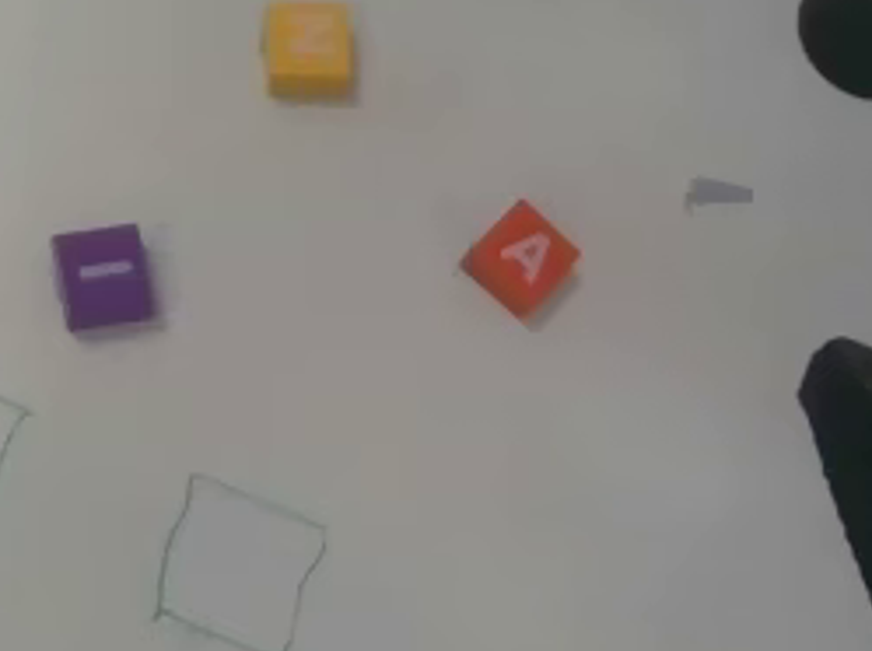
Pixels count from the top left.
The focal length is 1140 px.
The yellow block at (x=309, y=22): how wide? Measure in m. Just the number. 0.032
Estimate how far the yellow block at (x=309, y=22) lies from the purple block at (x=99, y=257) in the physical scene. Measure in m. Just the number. 0.117
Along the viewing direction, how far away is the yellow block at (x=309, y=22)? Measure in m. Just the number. 0.410
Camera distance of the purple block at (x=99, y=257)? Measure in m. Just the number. 0.380
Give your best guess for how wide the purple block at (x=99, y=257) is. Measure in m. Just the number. 0.030
